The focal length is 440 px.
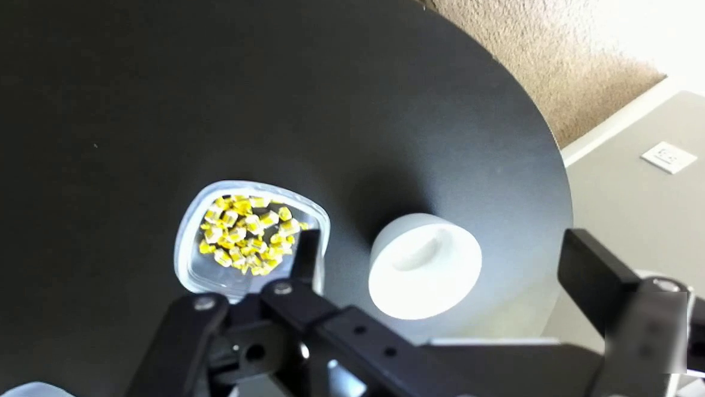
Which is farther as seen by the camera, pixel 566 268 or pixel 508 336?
pixel 508 336

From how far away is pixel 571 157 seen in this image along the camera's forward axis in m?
1.59

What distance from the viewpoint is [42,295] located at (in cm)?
56.6

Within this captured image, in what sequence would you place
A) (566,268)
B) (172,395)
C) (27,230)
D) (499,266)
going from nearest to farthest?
(172,395), (566,268), (27,230), (499,266)

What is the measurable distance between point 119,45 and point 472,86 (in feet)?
1.30

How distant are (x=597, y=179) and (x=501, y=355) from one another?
1.60 metres

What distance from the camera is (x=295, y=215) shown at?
584mm

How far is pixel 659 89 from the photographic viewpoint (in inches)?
61.41

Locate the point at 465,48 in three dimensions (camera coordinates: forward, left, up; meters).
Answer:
(0.524, -0.134, 0.178)

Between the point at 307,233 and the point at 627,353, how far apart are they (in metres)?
0.10

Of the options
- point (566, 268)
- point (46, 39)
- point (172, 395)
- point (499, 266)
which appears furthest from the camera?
point (499, 266)

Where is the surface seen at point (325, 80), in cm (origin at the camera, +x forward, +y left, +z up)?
(50.9, 3.1, 13.5)

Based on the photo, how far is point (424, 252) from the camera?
2.188 feet

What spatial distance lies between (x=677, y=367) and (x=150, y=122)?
512mm

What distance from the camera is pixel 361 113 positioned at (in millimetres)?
537

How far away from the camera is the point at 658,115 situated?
1535 millimetres

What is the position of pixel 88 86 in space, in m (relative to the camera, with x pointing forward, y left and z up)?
(0.461, 0.271, 0.115)

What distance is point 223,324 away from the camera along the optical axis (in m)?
0.10

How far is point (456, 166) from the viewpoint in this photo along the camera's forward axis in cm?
60.2

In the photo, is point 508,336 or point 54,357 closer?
point 54,357

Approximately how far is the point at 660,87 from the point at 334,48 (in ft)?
5.12

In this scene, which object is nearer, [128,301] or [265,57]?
[265,57]

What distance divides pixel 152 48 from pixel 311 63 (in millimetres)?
163
